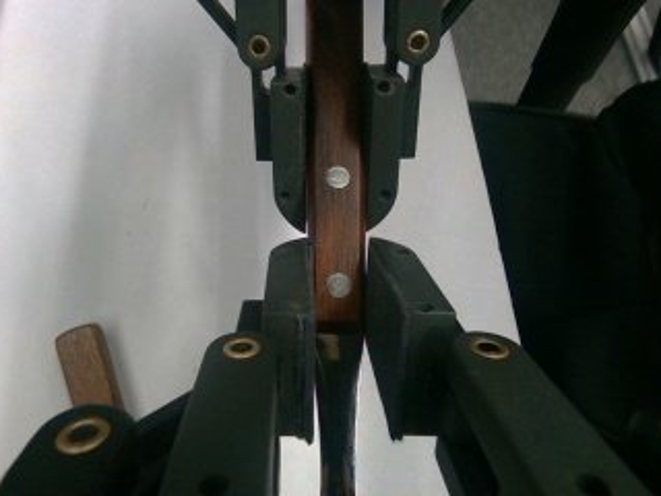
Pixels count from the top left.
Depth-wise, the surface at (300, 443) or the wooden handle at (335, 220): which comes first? The wooden handle at (335, 220).
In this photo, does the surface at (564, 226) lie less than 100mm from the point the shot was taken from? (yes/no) No.
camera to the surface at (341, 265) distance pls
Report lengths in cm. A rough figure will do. About 9cm.
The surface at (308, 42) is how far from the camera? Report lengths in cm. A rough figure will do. About 9cm.
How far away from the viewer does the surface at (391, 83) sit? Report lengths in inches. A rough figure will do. About 4in.
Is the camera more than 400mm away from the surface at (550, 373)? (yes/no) No.
